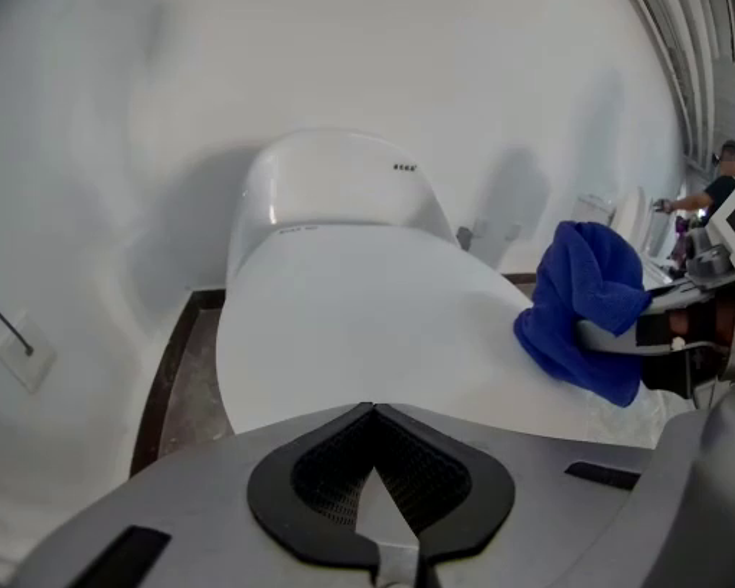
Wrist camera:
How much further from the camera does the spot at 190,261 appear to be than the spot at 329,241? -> 33.9 centimeters
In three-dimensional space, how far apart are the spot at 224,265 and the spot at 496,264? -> 134.5 centimeters
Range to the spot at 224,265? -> 72.7 centimeters
